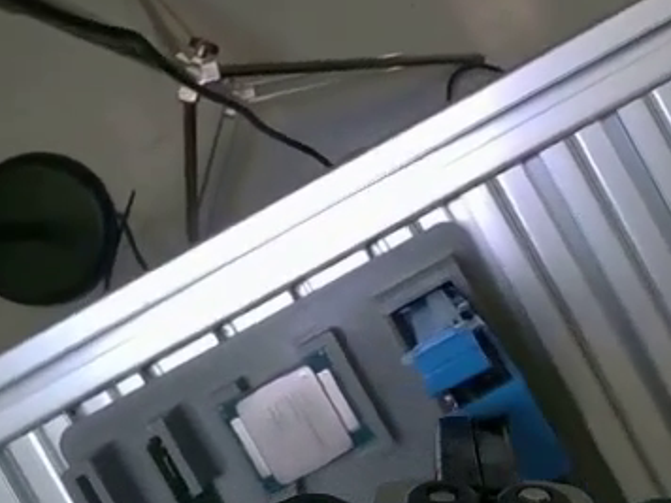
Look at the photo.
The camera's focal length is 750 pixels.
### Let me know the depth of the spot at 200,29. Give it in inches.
The depth is 45.1 in.

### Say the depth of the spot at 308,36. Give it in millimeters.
1129 mm.

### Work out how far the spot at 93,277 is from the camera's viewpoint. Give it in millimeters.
1136 mm, roughly.

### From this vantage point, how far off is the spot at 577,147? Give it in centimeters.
It's roughly 33.0 cm from the lens.

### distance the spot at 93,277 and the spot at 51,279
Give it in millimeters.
I'd say 62 mm.

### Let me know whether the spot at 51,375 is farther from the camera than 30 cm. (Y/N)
Y

